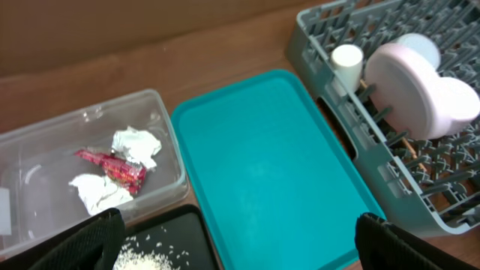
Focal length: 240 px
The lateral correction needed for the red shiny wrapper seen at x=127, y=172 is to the left.
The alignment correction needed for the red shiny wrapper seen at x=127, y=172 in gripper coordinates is 20.1cm left and 17.6cm down.
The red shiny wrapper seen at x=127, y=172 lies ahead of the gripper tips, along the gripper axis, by 28.7cm.
